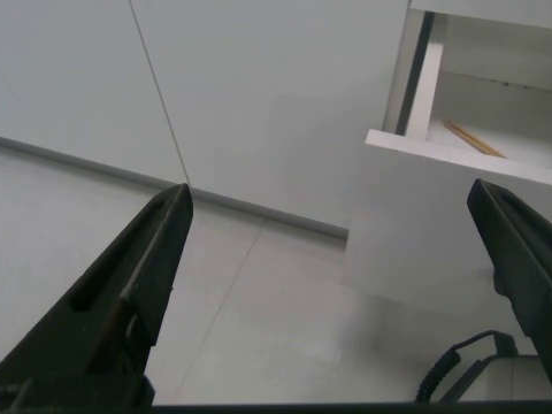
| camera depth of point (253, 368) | 709 millimetres |
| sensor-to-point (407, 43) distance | 469 millimetres |
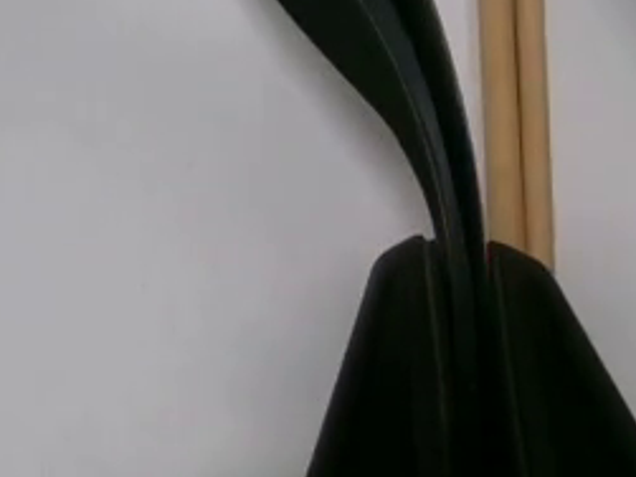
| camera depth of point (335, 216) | 175 millimetres |
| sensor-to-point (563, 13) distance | 183 millimetres |
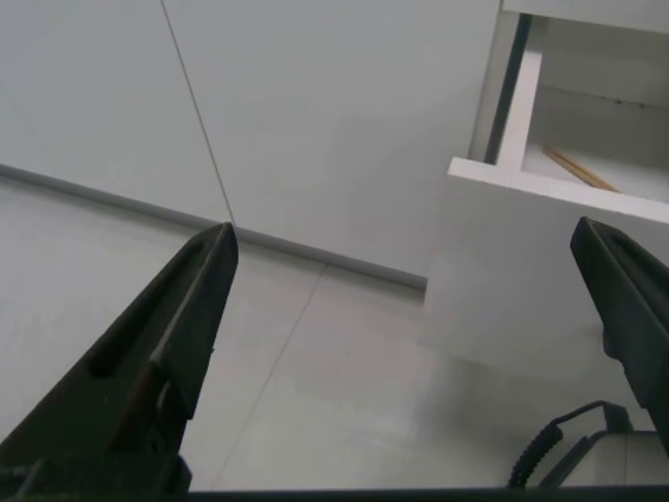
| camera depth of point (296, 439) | 719 millimetres |
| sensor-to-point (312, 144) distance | 645 millimetres |
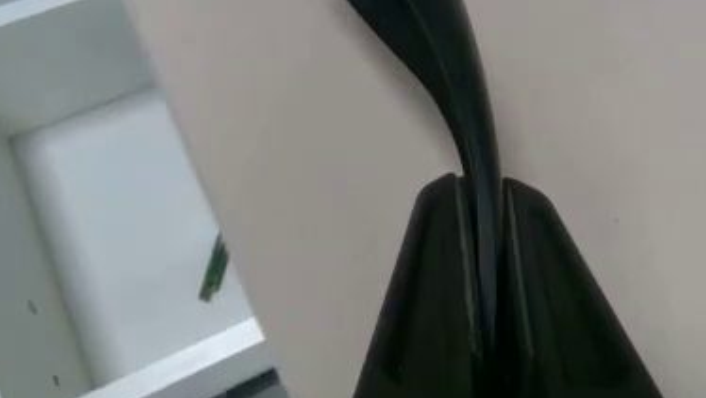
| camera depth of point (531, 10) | 190 millimetres |
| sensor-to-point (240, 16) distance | 184 millimetres |
